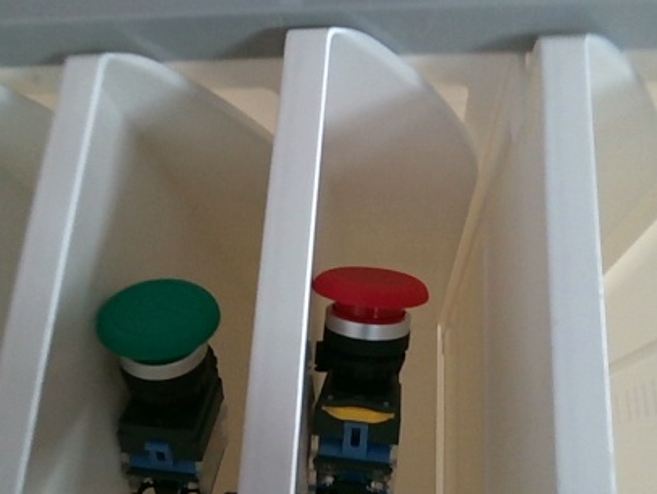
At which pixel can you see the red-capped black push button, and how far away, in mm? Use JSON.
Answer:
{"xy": [364, 383], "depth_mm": 207}

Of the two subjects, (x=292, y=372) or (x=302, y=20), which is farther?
(x=302, y=20)

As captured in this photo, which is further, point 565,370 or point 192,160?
point 192,160

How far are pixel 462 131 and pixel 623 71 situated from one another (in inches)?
1.85

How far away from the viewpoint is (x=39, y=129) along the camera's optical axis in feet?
0.712

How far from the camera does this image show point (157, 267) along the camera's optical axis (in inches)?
8.81

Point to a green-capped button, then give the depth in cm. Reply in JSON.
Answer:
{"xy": [162, 393], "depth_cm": 19.6}

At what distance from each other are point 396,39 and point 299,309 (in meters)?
0.082

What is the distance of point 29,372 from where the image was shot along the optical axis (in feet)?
0.488

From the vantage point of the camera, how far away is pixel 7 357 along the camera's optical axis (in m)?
0.149

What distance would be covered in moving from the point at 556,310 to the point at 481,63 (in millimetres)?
78

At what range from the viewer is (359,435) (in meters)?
0.205

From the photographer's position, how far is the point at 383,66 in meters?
0.177

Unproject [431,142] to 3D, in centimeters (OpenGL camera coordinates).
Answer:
(3.3, 3.3, -20.4)

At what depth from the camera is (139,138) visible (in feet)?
0.668

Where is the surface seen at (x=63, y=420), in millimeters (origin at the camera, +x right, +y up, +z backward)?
(-71, -47, -163)

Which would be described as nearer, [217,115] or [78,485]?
[78,485]

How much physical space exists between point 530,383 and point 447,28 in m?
0.096

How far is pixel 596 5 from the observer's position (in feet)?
0.544
